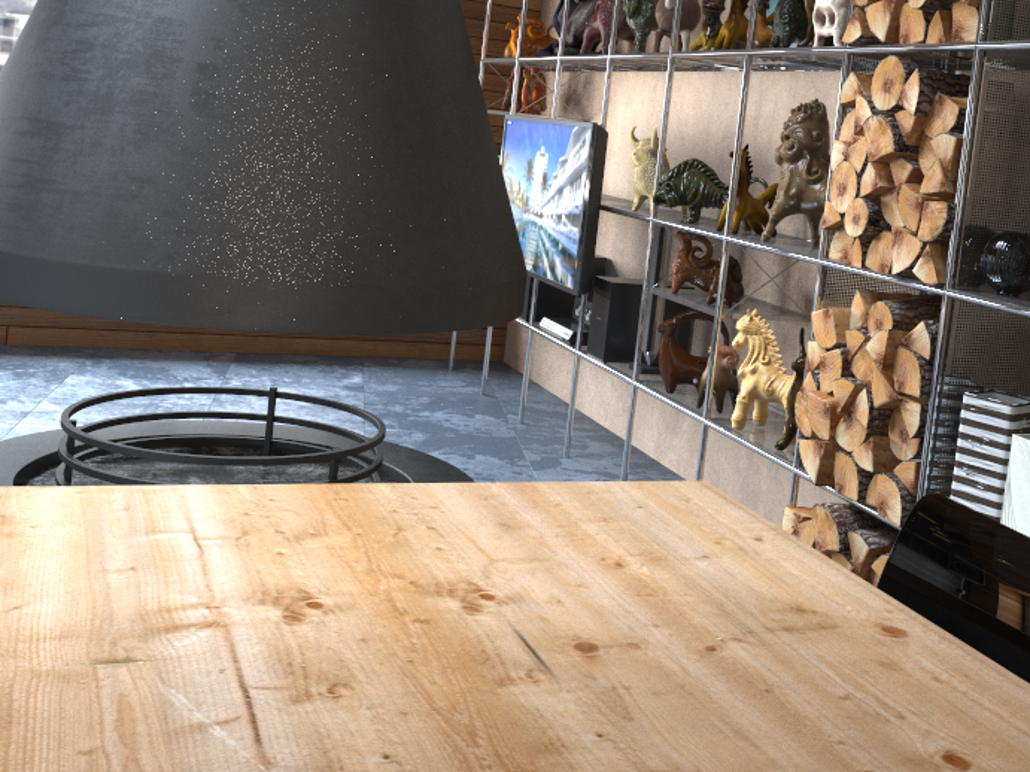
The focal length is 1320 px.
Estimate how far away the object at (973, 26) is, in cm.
323.2
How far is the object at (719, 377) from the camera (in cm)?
427.8
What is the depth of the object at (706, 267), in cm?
450.8
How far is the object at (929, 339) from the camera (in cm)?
320.1
